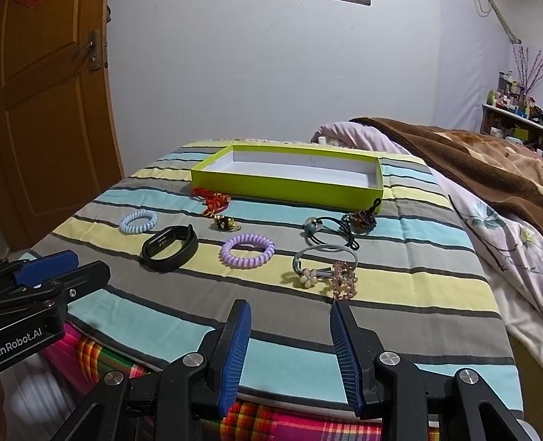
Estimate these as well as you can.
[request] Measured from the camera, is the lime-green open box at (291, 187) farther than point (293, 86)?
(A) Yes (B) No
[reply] (B)
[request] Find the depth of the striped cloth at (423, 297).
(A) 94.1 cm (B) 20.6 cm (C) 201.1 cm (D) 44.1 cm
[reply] (B)
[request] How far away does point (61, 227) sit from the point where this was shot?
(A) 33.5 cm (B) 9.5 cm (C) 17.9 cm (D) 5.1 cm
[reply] (A)
